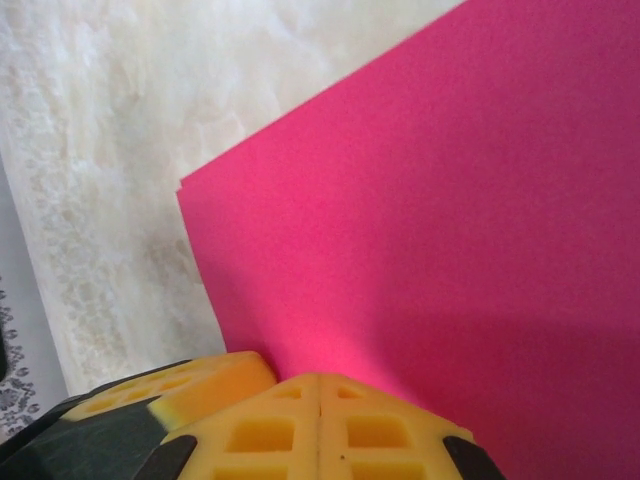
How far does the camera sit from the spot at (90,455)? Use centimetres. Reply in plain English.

Relative to the camera, the spot at (90,455) sits at a depth of 10.5 cm.

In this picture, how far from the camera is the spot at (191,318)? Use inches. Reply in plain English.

Seen from the camera, the spot at (191,318) lies at a depth of 7.2 in.

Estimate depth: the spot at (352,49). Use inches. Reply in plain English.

The spot at (352,49) lies at roughly 3.5 in from the camera.

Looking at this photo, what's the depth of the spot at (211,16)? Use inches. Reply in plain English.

The spot at (211,16) has a depth from the camera of 4.8 in.

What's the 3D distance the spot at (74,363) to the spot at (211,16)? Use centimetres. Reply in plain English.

The distance of the spot at (74,363) from the spot at (211,16) is about 46.3 cm.

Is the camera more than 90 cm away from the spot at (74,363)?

No

